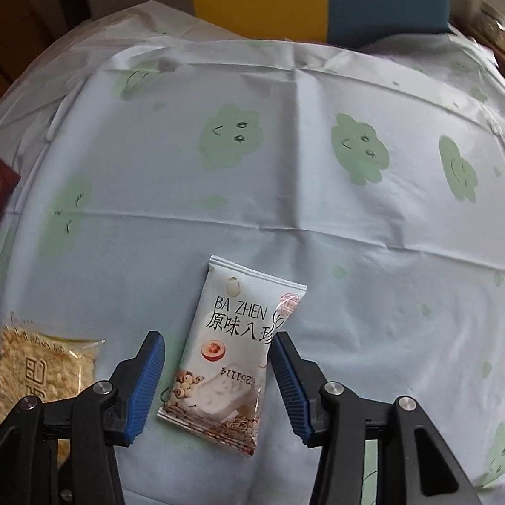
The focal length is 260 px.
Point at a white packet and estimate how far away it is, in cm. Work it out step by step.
Location: (244, 305)
Edge pixels: (187, 339), (266, 366)
Size in the image = sqrt((266 - 187)^2 + (366 - 339)^2) = 83 px
Actual size: about 4.0 cm
Depth = focal length * actual size / size in the image = 260 * 4.0 / 83 = 12.5 cm
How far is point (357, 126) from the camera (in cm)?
15.2
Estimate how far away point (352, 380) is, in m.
0.108
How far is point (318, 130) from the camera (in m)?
0.155
